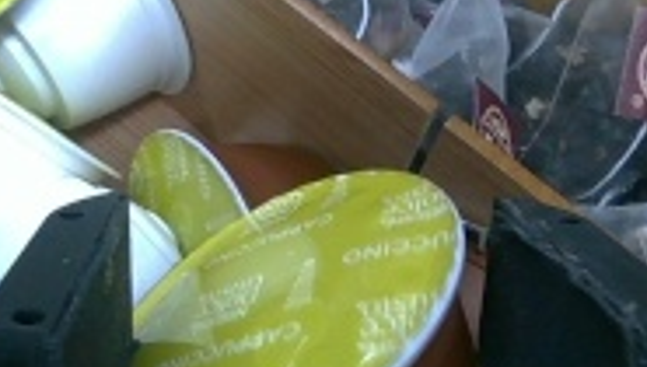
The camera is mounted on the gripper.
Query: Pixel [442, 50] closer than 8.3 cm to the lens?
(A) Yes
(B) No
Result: B
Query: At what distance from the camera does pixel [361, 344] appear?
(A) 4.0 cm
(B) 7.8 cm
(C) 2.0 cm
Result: B
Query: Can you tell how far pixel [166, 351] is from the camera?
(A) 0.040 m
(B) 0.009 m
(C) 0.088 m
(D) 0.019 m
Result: C
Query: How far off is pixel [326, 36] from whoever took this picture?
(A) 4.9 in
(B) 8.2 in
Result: A
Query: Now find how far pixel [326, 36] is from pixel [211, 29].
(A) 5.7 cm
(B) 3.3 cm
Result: B
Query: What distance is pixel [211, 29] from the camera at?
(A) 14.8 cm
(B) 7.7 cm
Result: A
